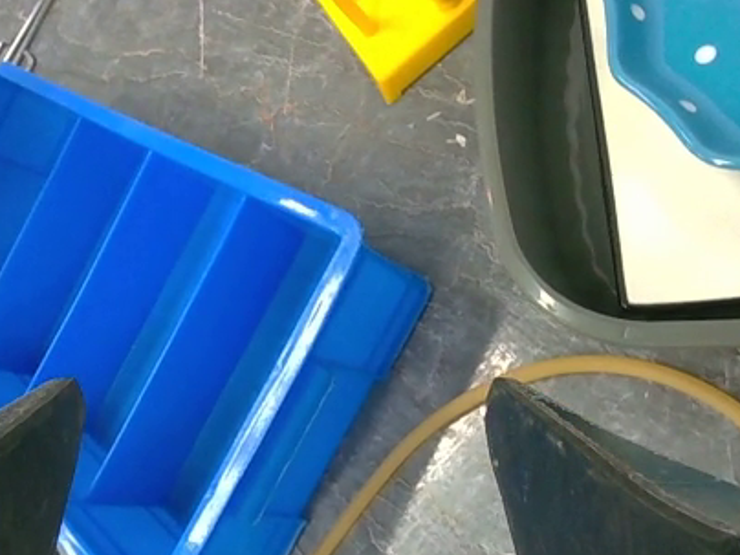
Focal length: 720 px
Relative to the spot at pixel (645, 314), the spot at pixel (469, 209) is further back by 9 cm.
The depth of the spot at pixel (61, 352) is 40 cm.
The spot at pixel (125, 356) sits 44 cm from the camera.
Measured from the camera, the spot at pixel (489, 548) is 32 cm away.
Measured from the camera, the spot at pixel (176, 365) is 37 cm away.
